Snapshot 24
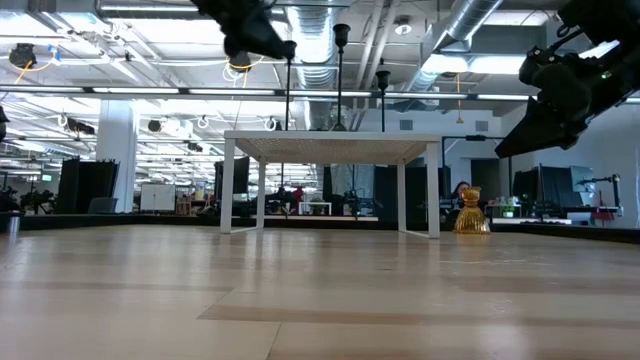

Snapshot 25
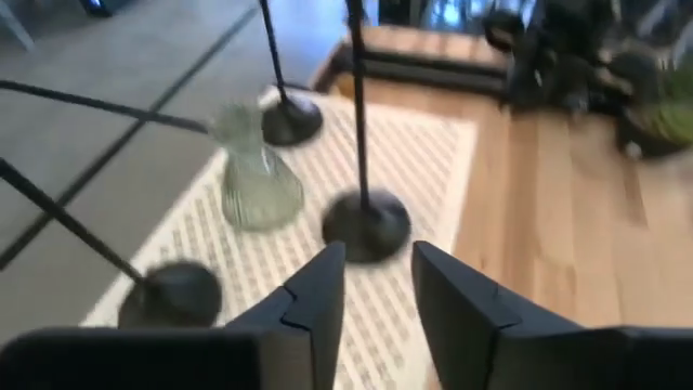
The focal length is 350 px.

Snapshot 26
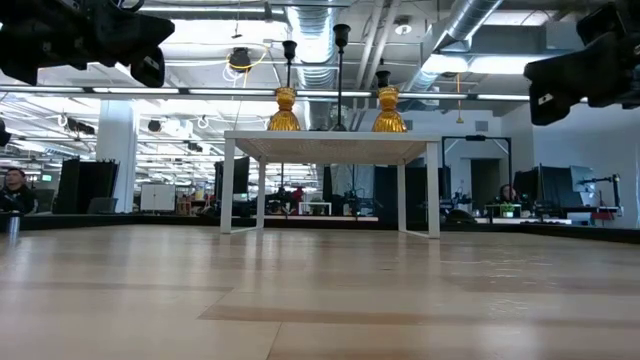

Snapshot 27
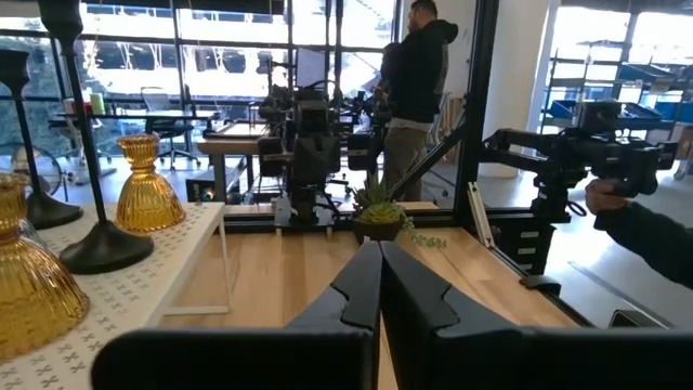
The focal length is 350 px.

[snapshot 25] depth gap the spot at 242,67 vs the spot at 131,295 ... 192.1 cm.
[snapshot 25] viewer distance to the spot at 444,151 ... 32.3 cm.
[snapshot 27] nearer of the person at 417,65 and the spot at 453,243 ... The spot at 453,243.
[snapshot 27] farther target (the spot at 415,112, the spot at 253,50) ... The spot at 253,50.
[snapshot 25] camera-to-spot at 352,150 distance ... 33.3 cm.
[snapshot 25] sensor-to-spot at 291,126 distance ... 33.1 cm.
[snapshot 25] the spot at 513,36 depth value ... 39.6 cm.
